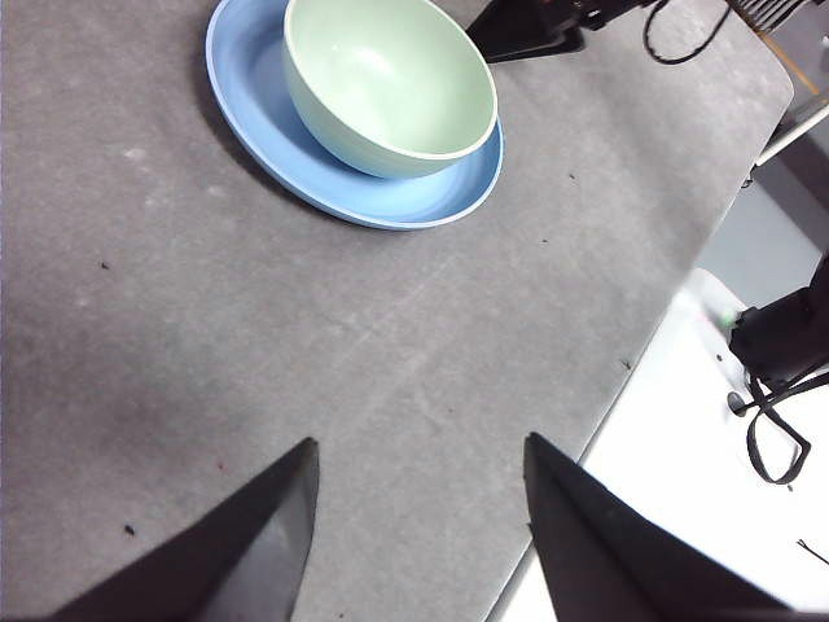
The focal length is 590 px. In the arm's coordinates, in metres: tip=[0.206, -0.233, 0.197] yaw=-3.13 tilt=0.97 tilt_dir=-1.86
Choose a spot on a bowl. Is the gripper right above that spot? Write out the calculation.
Bowl: at (390, 78)
Spot straight below the gripper: (271, 570)
Offset right in the picture: about 0.039 m
Offset up in the picture: about 0.324 m
Picture right, in the arm's axes = (cos(yaw), sin(yaw)) = (cos(-3.13), sin(-3.13)) = (-1.000, -0.012)
Picture up, in the arm's axes = (-sin(yaw), cos(yaw)) = (0.012, -1.000)
Move = offset right * picture right + offset up * picture up = 0.039 * (-1.000, -0.012) + 0.324 * (0.012, -1.000) = (-0.035, -0.324) m
Target = tip + move = (0.206, -0.233) + (-0.035, -0.324) = (0.171, -0.557) m
Distance to move = sqrt((-0.035)^2 + (-0.324)^2) = 0.326 m
Lined up (within 0.02 m)? 0.326 >= 0.02, so no
